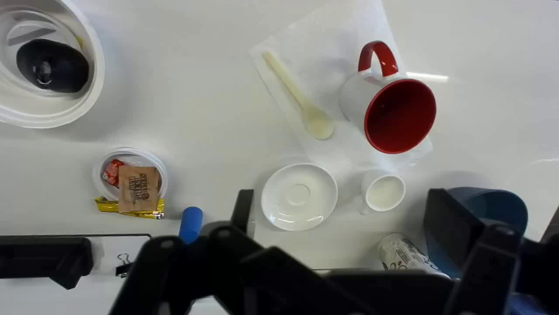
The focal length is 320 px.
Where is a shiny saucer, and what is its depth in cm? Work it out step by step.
Position in the image: (299, 196)
Endpoints: (260, 197), (337, 197)
Size in pixels = 337 - 260 = 77 px
Physical size ~ 12.4 cm
Distance from the camera = focal length * physical size / size in pixels = 320 * 12.4 / 77 = 51.5 cm
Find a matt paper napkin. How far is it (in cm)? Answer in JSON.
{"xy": [326, 57], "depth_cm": 42.7}
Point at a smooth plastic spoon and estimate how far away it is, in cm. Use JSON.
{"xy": [301, 98], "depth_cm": 44.4}
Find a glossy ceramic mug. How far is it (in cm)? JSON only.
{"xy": [390, 109], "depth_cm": 43.0}
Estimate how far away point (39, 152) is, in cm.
41.9
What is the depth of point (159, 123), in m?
0.429
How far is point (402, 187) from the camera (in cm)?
49.5
